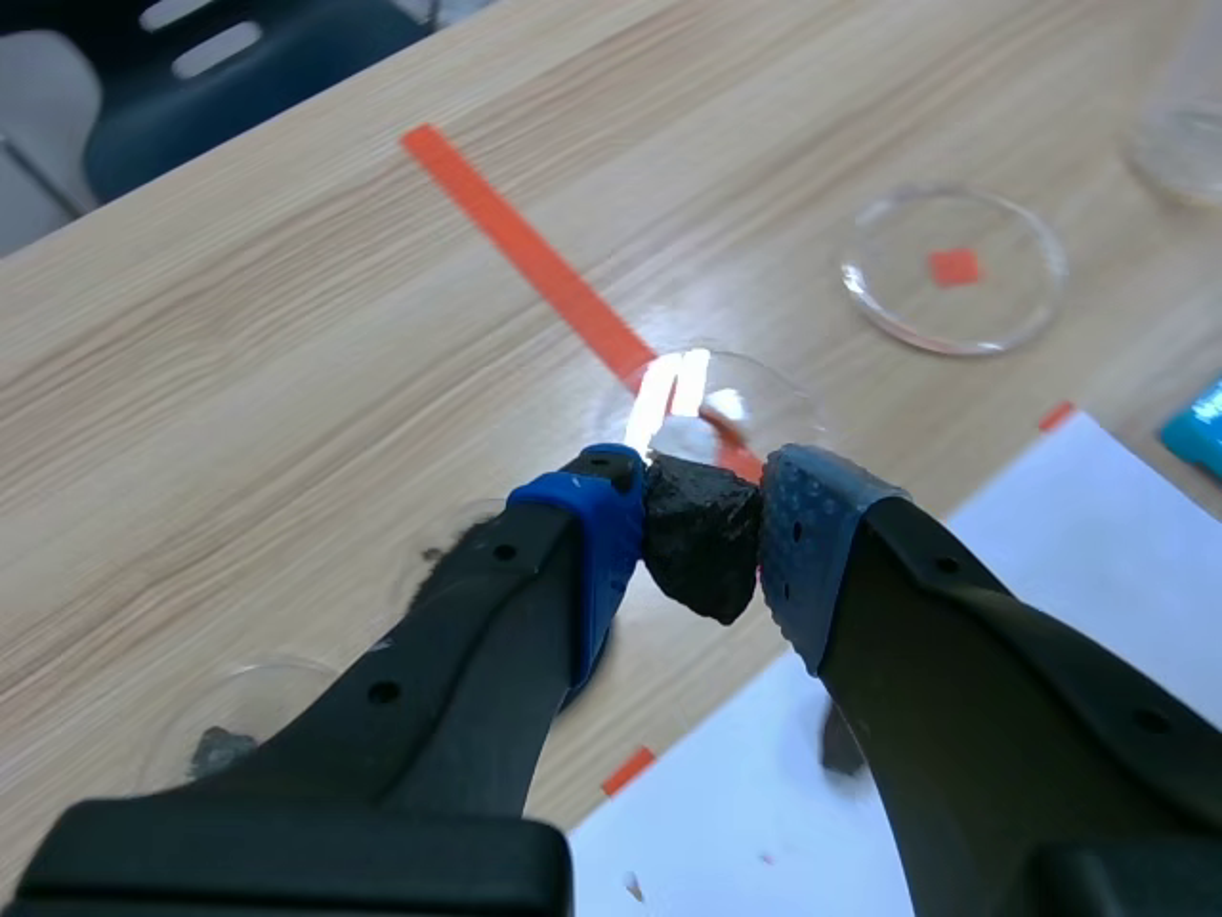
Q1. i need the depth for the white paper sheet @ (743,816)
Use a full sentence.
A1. From the viewpoint of this photo, the white paper sheet @ (743,816) is 24.3 centimeters away.

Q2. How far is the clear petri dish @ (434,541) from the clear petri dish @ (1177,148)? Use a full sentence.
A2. The clear petri dish @ (1177,148) lies at a distance from the clear petri dish @ (434,541) of about 38.6 centimeters.

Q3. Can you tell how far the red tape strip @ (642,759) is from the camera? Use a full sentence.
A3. The distance between the lens and the red tape strip @ (642,759) is 25.3 centimeters.

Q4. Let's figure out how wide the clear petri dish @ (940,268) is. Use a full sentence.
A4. From the image, the width of the clear petri dish @ (940,268) is estimated at 9.4 centimeters.

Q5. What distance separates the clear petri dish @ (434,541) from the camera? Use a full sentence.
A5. In camera coordinates, the clear petri dish @ (434,541) has a depth of 29.3 centimeters.

